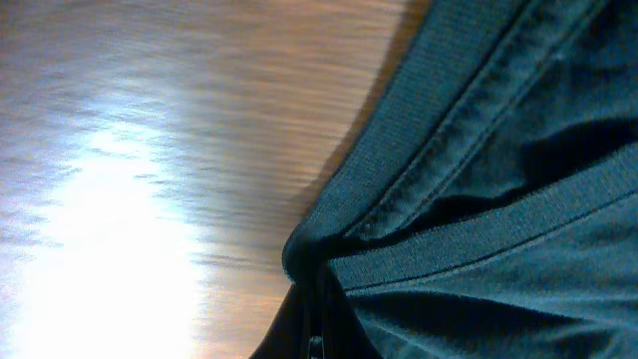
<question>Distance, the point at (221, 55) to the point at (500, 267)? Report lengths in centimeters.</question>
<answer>Roughly 9.9cm.</answer>
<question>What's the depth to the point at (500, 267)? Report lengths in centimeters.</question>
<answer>Roughly 10.1cm from the viewpoint.</answer>
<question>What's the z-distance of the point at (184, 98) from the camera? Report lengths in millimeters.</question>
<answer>Maybe 66mm.</answer>
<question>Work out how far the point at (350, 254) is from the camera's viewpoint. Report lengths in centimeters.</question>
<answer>9.6cm from the camera.</answer>
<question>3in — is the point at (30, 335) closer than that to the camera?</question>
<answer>no</answer>
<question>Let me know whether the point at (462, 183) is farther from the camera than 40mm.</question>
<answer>yes</answer>
